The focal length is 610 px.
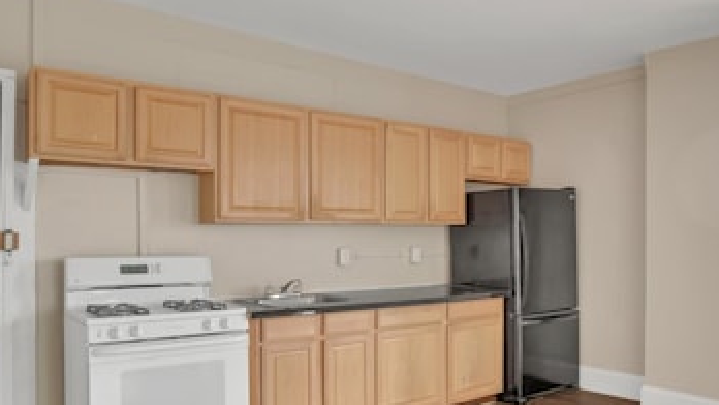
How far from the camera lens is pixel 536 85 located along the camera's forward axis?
5487 millimetres

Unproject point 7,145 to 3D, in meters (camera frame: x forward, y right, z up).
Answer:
(3.53, -1.80, 0.28)

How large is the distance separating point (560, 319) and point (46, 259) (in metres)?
3.72

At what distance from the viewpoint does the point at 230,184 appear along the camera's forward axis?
3927mm

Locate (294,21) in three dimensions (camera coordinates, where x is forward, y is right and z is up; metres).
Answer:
(4.14, -0.39, 1.14)

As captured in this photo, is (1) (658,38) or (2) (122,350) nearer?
(2) (122,350)

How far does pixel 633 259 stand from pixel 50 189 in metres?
4.07

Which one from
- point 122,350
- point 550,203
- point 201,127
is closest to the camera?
point 122,350

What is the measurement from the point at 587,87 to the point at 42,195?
4.07 m

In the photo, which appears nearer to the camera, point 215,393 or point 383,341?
point 215,393

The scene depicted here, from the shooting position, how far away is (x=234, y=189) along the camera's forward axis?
3942 mm

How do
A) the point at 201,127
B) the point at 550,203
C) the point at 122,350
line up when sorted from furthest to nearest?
the point at 550,203 → the point at 201,127 → the point at 122,350

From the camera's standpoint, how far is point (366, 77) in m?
4.98

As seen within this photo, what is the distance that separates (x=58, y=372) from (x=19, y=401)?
0.74ft

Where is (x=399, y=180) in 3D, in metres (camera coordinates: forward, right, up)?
(4.68, 0.32, 0.16)

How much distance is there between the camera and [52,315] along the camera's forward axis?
3617 millimetres

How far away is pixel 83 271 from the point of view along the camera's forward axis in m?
3.62

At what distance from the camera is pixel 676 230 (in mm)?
4221

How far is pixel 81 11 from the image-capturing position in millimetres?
3841

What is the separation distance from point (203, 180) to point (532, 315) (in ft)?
8.78

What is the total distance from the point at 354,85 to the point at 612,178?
2.24 metres

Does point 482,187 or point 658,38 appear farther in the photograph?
point 482,187

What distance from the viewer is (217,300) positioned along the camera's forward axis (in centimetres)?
404
